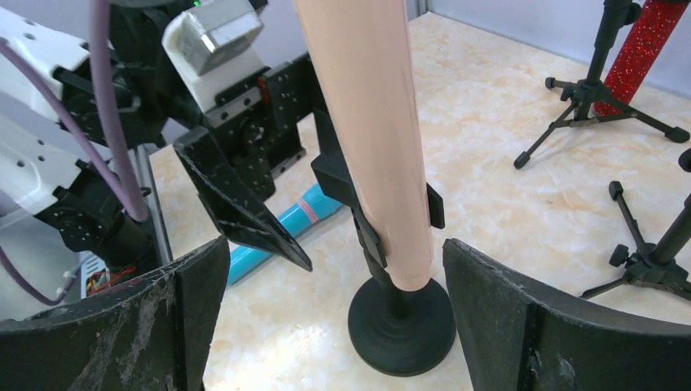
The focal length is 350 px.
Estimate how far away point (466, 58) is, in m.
0.661
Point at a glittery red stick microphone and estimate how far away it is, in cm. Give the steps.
Location: (631, 64)
Edges: (628, 35), (658, 53)
Apparent span = sqrt((658 - 628)^2 + (53 - 35)^2) = 35 px
True span ≈ 4.2 cm
Depth = focal length * true span / apparent span = 350 * 4.2 / 35 = 42.0 cm
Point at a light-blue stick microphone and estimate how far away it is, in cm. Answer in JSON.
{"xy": [315, 207], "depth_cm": 45.6}
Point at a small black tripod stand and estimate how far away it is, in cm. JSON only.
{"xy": [586, 91], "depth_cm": 42.9}
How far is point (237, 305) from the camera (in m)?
0.424
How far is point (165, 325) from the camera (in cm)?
9.4
